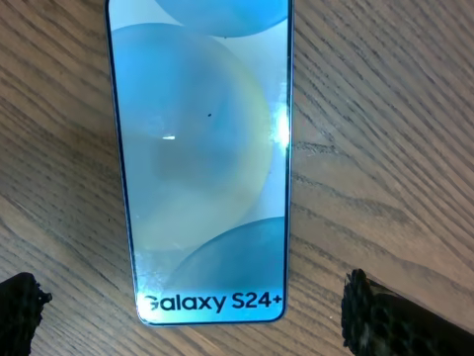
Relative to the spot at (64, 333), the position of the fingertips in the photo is higher.
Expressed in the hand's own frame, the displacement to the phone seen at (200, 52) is 3 mm right, 61 mm up and 69 mm forward.
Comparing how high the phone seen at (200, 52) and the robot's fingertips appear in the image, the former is higher.
